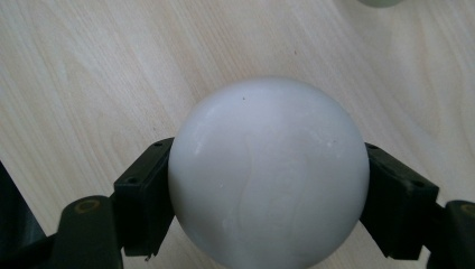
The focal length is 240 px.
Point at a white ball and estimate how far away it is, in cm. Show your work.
Location: (269, 166)
Edge pixels: (169, 173), (368, 173)
Apparent size = 368 - 169 = 199 px
Real size: about 6.2 cm
Depth = focal length * real size / apparent size = 240 * 6.2 / 199 = 7.5 cm
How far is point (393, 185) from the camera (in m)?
0.070
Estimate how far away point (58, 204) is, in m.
0.151
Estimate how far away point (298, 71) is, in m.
0.142
